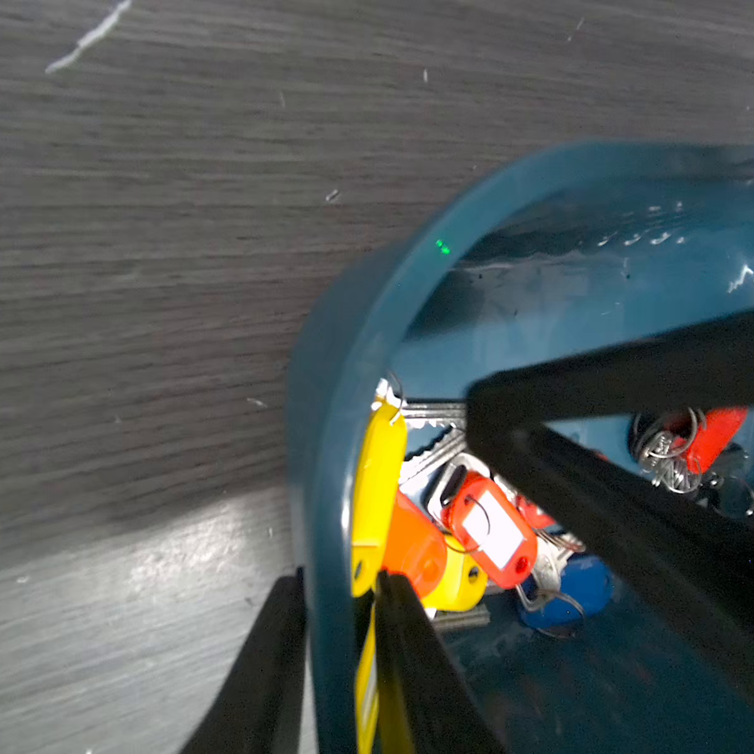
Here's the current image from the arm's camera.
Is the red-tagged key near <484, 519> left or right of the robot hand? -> right
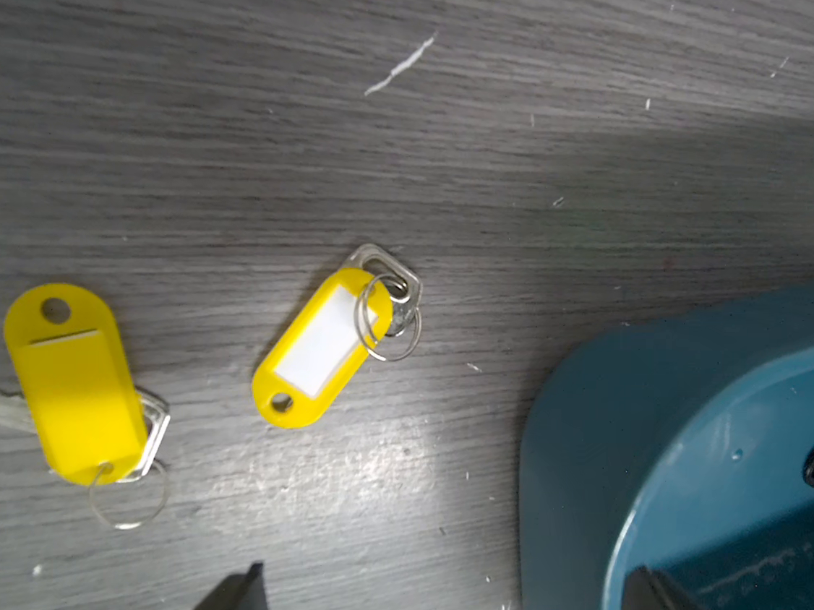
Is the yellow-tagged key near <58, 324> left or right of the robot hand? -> left
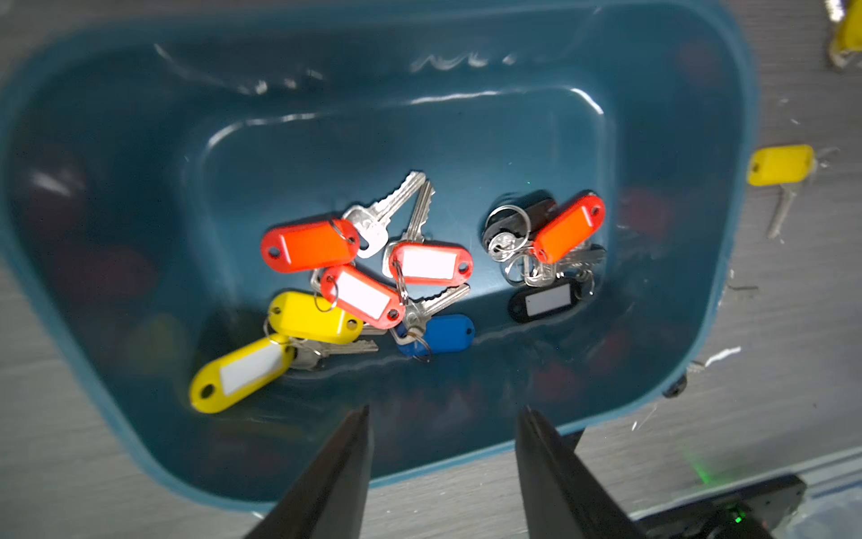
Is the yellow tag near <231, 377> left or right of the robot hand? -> left
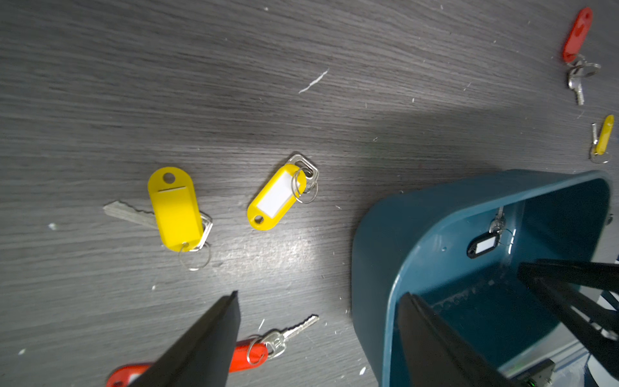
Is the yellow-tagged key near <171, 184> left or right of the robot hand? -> left
